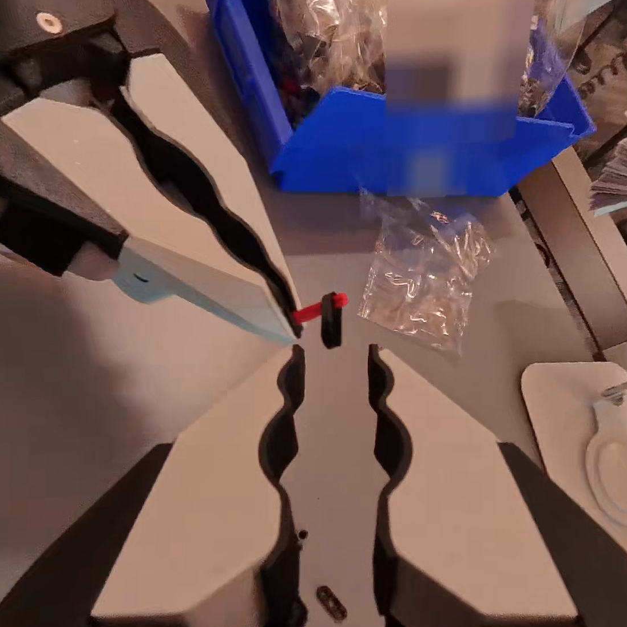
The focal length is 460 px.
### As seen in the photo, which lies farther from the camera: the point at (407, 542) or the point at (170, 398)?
point at (170, 398)

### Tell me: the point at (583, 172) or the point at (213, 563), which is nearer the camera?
point at (213, 563)

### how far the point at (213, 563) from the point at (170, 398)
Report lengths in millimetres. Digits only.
221

